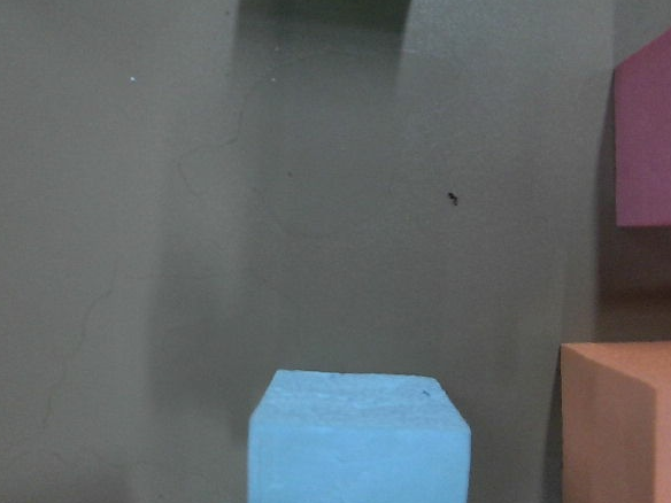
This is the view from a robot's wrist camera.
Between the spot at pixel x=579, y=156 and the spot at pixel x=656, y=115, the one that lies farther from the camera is the spot at pixel x=579, y=156.
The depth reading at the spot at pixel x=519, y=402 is 195 millimeters.
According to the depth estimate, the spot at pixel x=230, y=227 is 197 millimeters from the camera.
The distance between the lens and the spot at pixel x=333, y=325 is 197 millimeters.
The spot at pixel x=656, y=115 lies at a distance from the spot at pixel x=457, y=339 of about 99 millimeters.
